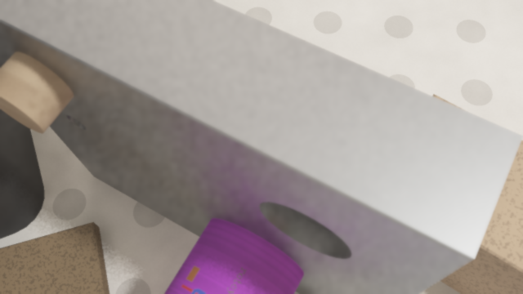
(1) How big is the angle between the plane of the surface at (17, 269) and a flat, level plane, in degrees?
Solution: 0°
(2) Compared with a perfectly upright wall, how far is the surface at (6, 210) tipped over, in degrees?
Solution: 0°
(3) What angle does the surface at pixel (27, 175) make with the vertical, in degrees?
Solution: 0°
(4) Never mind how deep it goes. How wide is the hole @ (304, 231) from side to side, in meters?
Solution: 0.030 m
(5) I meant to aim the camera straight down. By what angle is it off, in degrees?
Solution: 25°
